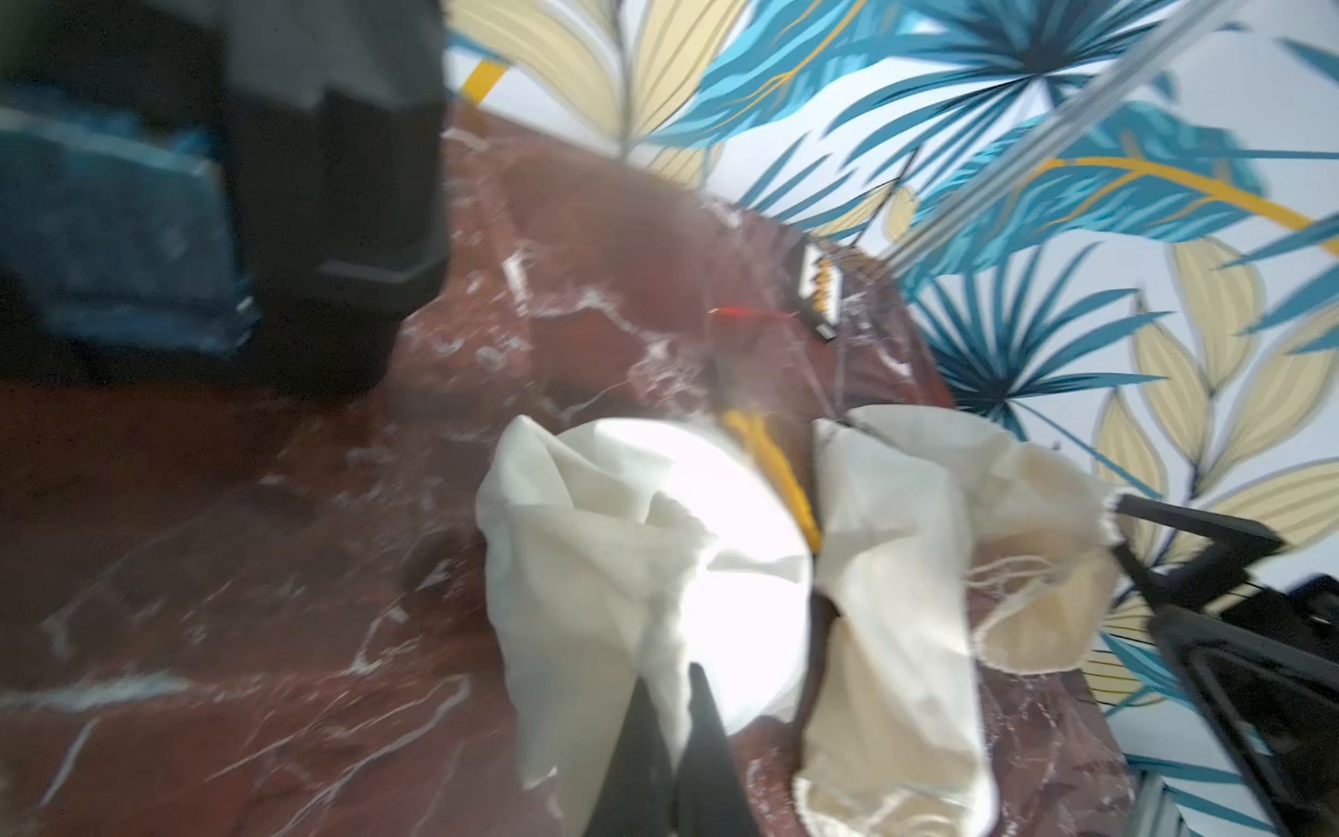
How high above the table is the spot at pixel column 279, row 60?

16.8 centimetres

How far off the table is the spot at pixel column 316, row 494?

0.0 centimetres

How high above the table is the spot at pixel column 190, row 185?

13.4 centimetres

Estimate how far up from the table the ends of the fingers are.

17.2 centimetres

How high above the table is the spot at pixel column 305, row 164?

14.7 centimetres

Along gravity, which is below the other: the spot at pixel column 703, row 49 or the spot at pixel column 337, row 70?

The spot at pixel column 703, row 49

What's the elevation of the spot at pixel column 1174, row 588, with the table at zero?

19.3 centimetres

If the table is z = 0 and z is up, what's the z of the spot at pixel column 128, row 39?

16.1 centimetres

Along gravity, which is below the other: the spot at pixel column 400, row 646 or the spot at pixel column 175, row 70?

The spot at pixel column 400, row 646

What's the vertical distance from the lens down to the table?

26.2 centimetres

